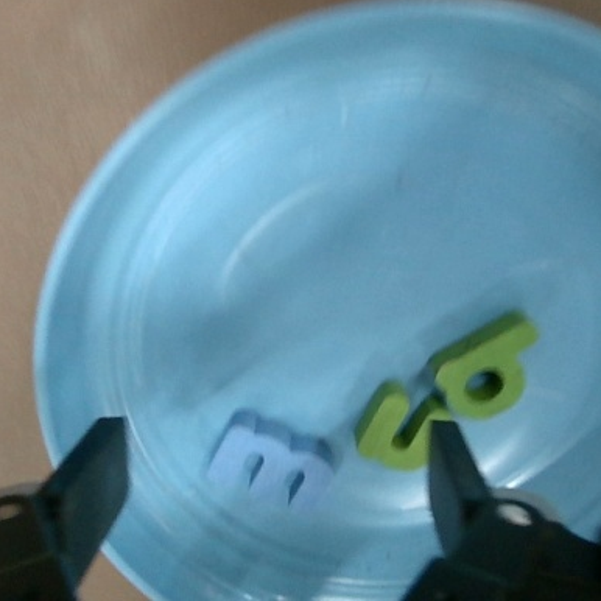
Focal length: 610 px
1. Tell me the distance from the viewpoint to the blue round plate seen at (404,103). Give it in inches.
Around 6.2 inches.
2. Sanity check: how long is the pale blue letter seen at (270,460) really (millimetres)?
around 37 millimetres
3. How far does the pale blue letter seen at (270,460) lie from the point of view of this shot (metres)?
It's about 0.187 metres away.
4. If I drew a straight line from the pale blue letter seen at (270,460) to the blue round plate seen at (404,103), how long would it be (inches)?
Best guess: 4.5 inches.
